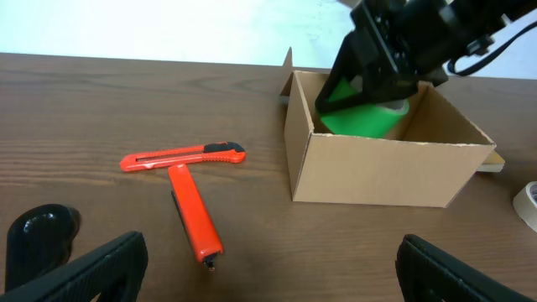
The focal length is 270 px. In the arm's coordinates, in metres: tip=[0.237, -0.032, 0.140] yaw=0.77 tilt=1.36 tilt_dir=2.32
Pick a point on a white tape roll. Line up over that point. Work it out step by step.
White tape roll: at (524, 204)
Going straight down, the gripper lands: below the picture
Error right in the picture ~ 0.319 m
Error up in the picture ~ 0.162 m
Picture right, in the arm's axes = (cos(yaw), sin(yaw)) = (cos(0.77), sin(0.77)) = (0.718, 0.696)
Picture up, in the arm's axes = (-sin(yaw), cos(yaw)) = (-0.696, 0.718)
Move = error right * picture right + error up * picture up = 0.319 * (0.718, 0.696) + 0.162 * (-0.696, 0.718) = (0.116, 0.338) m
New position = tip + move = (0.237, -0.032) + (0.116, 0.338) = (0.353, 0.306) m
Length of the move = sqrt(0.116**2 + 0.338**2) = 0.357 m
Lined up already (within 0.02 m)? 0.357 >= 0.02, so no
